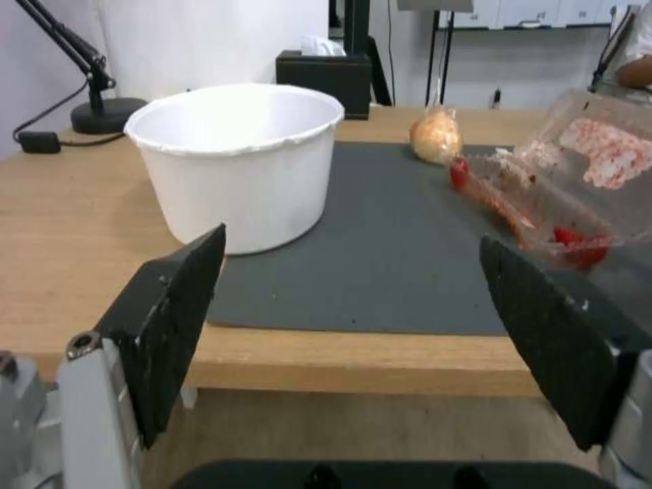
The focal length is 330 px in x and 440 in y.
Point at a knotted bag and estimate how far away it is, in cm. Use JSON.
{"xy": [437, 135], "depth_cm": 50.2}
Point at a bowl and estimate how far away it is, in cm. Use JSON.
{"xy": [238, 164], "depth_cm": 28.4}
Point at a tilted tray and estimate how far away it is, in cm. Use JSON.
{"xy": [544, 204], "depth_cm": 37.7}
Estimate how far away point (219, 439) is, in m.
1.090
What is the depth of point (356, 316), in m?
0.276
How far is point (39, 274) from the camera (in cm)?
31.3
